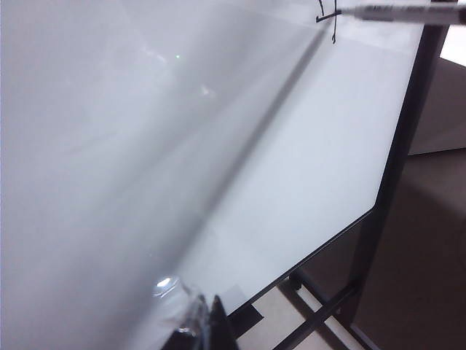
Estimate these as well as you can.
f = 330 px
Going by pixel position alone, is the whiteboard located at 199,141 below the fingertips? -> No.
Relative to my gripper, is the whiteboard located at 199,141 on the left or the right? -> The answer is left.
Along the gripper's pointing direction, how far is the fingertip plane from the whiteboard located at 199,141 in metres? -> Approximately 0.211 m.
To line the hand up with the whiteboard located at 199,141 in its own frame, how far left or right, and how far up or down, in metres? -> Go 0.028 m to the left and 0.038 m down.
